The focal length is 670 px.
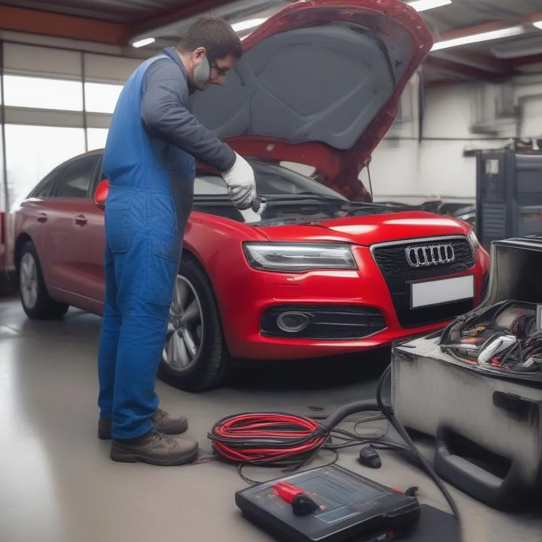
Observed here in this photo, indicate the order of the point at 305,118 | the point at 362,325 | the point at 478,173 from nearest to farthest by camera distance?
the point at 362,325 → the point at 305,118 → the point at 478,173

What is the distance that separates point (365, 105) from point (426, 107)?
8.45 metres

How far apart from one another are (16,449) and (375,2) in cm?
227

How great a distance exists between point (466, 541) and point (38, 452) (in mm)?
1454

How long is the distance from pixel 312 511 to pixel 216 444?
0.64 meters

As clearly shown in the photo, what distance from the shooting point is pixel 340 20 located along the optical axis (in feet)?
9.71

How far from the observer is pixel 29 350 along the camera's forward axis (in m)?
3.86

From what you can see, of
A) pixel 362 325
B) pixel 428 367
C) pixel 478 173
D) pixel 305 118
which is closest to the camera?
pixel 428 367

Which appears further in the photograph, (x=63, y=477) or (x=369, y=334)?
(x=369, y=334)

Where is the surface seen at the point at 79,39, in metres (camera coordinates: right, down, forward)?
(-2.22, -2.69, 7.85)

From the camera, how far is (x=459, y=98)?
11202 mm

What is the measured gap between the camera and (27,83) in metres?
7.31

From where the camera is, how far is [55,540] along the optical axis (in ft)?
5.55

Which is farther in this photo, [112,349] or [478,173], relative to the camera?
[478,173]

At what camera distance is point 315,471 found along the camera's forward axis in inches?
76.0

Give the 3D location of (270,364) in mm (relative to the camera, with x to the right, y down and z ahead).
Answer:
(-2, 385, 2763)

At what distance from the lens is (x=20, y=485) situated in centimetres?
205

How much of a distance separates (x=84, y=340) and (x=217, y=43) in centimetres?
246

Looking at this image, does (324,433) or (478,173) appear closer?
(324,433)

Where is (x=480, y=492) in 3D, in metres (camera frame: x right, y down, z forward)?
(0.58, 0.61, 1.83)

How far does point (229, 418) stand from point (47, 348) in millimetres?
1906

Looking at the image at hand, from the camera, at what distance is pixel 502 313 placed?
2.24 metres

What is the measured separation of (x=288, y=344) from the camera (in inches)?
103
